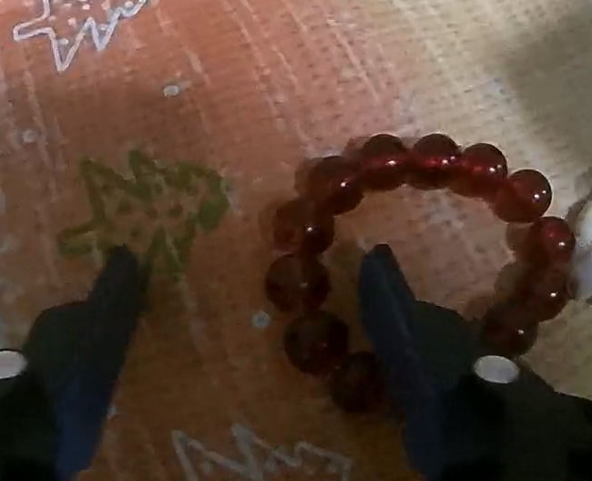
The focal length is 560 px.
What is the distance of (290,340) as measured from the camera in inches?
4.60

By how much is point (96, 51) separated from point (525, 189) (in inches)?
4.70

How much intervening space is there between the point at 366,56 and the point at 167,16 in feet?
0.19

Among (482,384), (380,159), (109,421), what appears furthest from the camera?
(380,159)

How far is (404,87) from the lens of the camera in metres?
0.14

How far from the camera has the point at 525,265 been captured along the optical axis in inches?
5.09

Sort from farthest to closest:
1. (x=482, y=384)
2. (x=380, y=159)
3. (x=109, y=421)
(x=380, y=159) > (x=109, y=421) > (x=482, y=384)

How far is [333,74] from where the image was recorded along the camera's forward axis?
144 mm

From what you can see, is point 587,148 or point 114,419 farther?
point 587,148

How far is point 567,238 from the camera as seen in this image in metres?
0.13

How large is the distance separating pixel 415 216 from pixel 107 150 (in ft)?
0.25

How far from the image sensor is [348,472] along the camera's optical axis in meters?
0.11

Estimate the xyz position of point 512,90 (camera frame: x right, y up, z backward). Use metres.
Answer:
(0.063, 0.040, -0.148)

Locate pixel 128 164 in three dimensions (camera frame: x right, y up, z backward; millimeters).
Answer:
(-40, 18, -130)

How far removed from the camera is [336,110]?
0.460ft

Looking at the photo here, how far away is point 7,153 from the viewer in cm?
12.8

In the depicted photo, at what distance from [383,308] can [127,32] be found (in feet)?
0.34

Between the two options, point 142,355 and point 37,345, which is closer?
point 37,345

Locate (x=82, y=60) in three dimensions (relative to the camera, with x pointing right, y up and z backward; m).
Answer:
(-0.058, 0.048, -0.139)

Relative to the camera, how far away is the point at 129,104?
136 millimetres

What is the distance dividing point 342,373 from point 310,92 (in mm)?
72

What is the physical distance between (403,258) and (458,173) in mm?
25

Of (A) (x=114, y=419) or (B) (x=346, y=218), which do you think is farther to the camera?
(B) (x=346, y=218)
